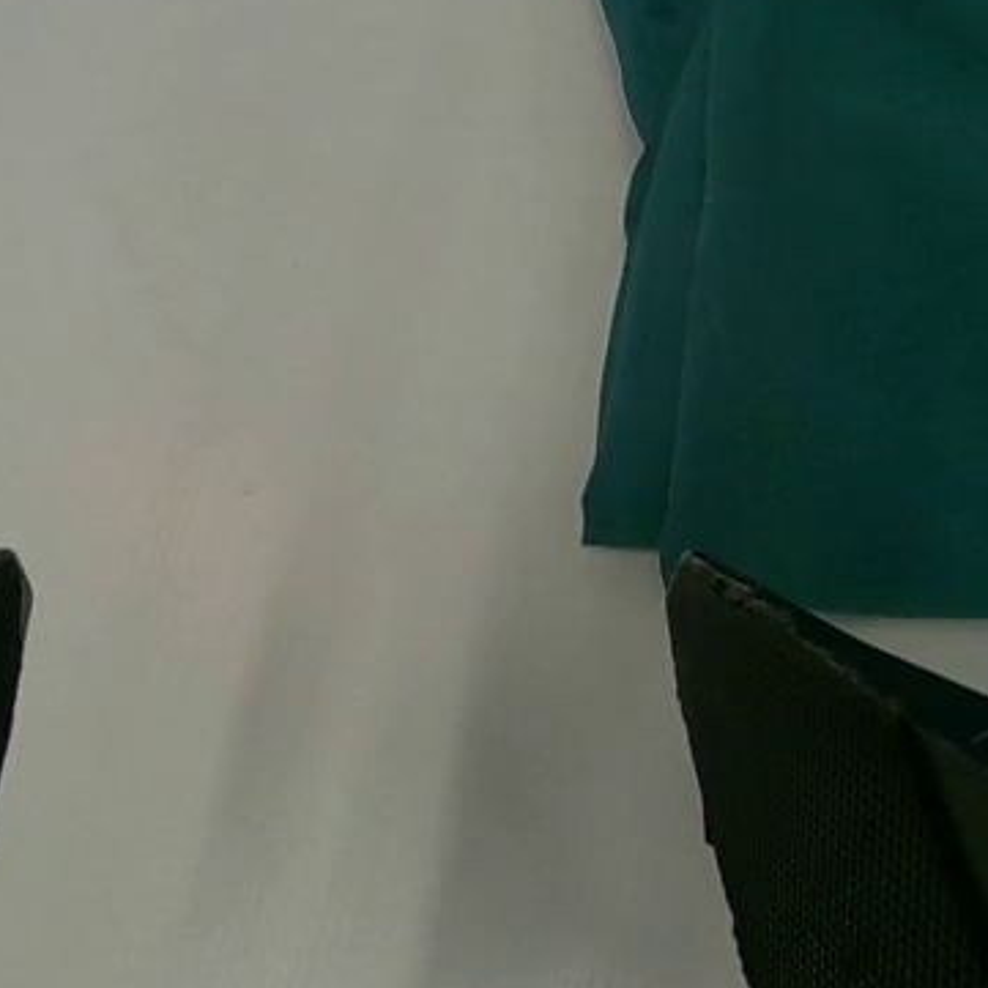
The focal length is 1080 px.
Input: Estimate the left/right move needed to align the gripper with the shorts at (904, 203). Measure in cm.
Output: Best guess: 12.4 cm right.
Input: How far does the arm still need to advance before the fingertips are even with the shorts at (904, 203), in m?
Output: Close to 0.123 m.
